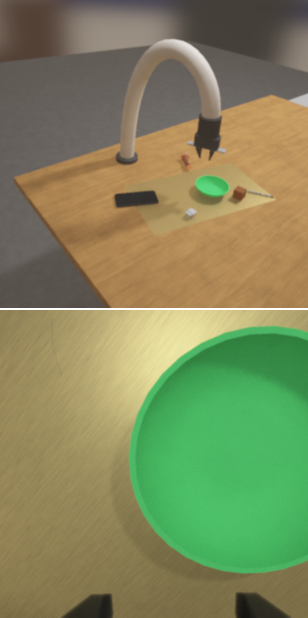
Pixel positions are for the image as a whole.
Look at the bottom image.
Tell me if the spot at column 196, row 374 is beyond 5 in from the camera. Yes.
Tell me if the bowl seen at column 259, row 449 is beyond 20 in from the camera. No.
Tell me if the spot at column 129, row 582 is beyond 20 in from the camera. No.
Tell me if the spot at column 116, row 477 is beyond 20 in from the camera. No.
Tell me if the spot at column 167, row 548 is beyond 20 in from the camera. No.
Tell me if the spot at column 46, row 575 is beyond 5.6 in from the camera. Yes.
